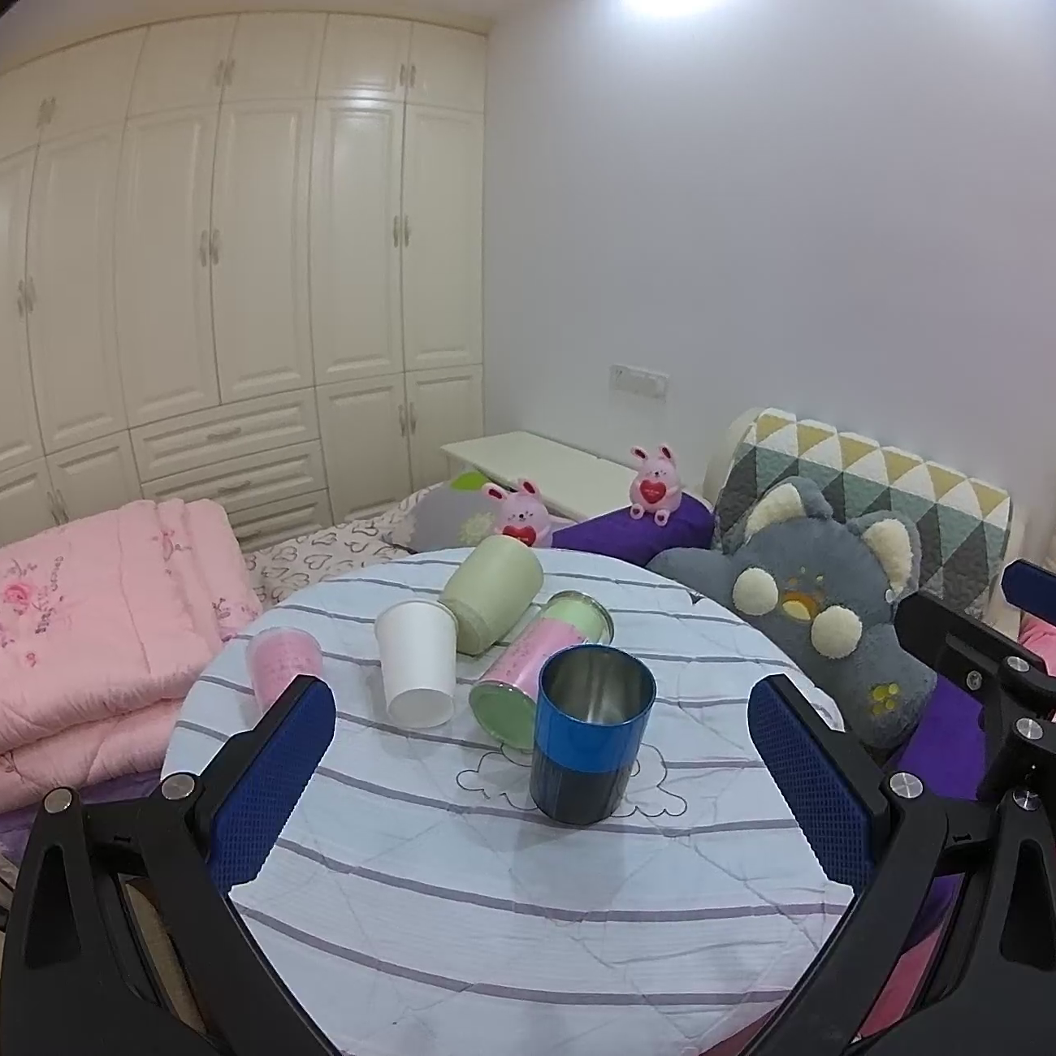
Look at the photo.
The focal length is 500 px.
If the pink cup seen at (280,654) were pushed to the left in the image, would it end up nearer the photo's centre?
no
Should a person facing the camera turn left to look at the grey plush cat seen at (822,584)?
yes
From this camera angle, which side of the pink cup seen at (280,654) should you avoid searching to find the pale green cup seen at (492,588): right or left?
left
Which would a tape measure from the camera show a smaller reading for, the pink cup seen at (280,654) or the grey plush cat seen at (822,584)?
the pink cup
